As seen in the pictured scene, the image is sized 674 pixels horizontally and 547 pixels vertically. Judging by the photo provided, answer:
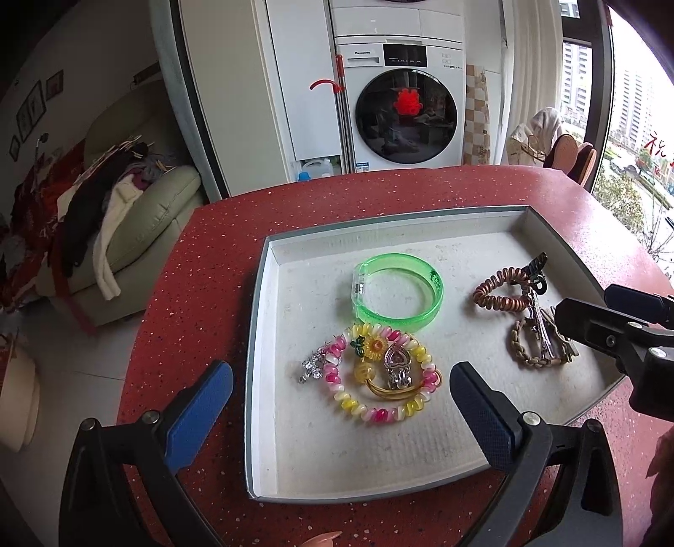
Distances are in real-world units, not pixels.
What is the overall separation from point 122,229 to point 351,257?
0.84 m

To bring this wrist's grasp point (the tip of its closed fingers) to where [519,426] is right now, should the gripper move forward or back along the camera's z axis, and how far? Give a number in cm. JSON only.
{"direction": "back", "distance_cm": 7.2}

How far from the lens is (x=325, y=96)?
3.072 feet

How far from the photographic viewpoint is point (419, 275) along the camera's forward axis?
21.6cm

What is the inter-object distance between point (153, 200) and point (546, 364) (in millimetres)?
965

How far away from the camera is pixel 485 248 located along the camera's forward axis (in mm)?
236

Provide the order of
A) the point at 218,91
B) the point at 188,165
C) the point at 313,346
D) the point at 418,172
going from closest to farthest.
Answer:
the point at 313,346
the point at 418,172
the point at 218,91
the point at 188,165

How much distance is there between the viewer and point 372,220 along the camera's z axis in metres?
0.23

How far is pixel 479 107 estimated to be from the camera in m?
0.96

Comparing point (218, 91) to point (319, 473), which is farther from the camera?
point (218, 91)

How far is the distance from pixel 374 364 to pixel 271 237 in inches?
5.72

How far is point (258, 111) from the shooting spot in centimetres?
71.7

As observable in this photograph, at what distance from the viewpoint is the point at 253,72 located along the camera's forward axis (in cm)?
60.5

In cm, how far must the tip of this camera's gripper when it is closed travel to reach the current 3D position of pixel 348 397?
3.8

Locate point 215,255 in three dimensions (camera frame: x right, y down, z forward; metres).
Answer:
(-0.151, -0.040, 0.290)

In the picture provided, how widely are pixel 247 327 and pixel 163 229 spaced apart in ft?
2.29

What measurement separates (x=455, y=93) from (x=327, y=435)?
1.37 meters

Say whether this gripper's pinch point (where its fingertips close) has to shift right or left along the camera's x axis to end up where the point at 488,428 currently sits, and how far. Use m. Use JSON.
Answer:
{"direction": "right", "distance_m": 0.051}

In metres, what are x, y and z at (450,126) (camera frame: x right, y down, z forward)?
(0.539, -0.789, 1.005)

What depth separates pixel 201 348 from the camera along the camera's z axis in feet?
0.66

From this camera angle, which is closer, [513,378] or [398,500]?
[398,500]

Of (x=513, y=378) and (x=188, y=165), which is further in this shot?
(x=188, y=165)

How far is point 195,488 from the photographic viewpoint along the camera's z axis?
4.69 inches

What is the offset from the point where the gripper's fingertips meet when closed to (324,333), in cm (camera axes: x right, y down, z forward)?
(-1.1, 0.0, 6.3)

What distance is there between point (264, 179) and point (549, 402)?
3.433ft

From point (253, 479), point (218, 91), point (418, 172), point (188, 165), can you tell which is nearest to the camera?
point (253, 479)

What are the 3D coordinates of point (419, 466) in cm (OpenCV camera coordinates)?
(4.7, 10.5, 12.1)
